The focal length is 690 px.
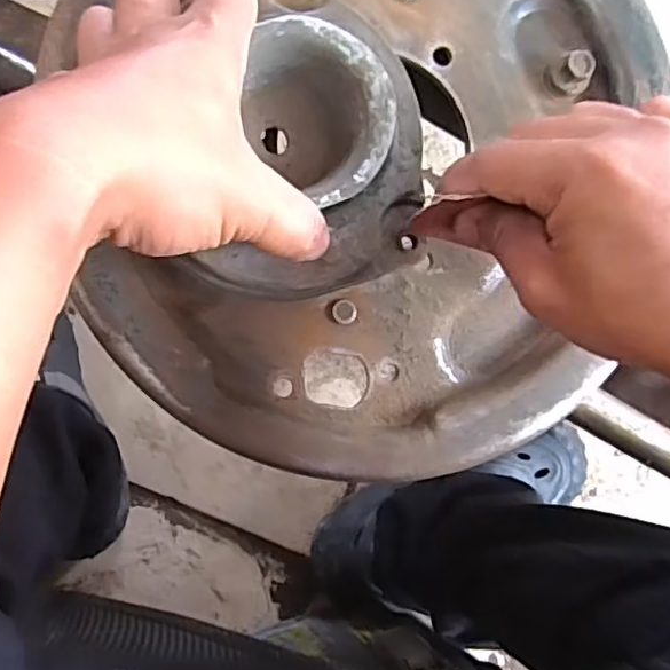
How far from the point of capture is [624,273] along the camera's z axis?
0.243 metres

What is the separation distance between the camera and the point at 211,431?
0.298 meters

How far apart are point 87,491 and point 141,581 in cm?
18.8

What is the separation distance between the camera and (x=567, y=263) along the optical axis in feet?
0.839

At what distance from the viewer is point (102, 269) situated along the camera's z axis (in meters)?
0.287

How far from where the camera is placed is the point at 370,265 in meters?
0.308

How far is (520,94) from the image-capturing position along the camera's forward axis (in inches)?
14.02

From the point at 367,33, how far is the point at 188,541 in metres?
0.488

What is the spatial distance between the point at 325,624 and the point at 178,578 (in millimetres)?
143

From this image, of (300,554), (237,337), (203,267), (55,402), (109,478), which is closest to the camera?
(203,267)

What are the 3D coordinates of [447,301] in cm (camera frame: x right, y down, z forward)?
(5.1, -1.5, 34.2)

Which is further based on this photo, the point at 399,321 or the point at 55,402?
the point at 55,402

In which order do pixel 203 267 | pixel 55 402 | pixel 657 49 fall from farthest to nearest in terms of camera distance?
pixel 55 402
pixel 657 49
pixel 203 267

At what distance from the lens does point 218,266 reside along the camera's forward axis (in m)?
0.276

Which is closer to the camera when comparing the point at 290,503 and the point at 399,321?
the point at 399,321

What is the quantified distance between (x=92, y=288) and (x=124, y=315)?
18 mm

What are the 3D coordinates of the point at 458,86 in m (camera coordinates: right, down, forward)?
(0.056, -0.118, 0.347)

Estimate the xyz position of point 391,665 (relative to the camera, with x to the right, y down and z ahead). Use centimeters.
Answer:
(3.8, 23.8, 49.7)

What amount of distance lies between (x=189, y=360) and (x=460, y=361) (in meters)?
0.132

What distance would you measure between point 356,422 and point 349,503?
35.0 cm

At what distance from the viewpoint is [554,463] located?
0.677 m

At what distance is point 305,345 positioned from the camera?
322 millimetres
